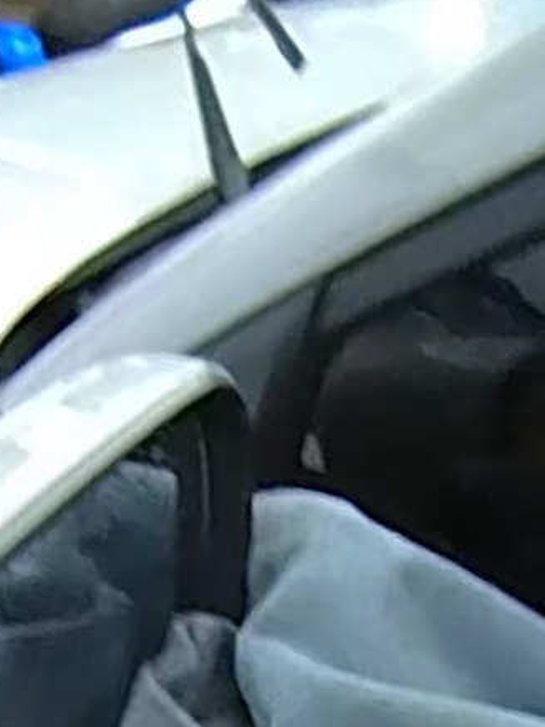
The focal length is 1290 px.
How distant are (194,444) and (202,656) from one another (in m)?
0.09

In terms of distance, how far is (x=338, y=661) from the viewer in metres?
0.44

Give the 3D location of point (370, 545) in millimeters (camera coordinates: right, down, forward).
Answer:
(36, 67, 469)

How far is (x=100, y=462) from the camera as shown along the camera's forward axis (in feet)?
1.46

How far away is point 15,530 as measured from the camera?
421mm

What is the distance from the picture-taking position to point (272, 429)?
618 millimetres

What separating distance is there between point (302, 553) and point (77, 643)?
100mm

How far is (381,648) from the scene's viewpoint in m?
0.45

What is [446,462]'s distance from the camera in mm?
613

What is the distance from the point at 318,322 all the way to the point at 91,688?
19.3 centimetres

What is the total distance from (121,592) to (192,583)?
33 millimetres

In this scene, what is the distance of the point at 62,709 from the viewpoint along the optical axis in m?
0.50

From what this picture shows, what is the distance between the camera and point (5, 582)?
49.1 centimetres

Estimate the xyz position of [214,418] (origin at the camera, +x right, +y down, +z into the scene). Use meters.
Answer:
(-0.023, 0.022, 0.511)

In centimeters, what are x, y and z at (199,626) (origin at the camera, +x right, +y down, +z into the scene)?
(-2.8, 10.2, 49.2)

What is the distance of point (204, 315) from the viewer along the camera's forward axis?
2.176ft
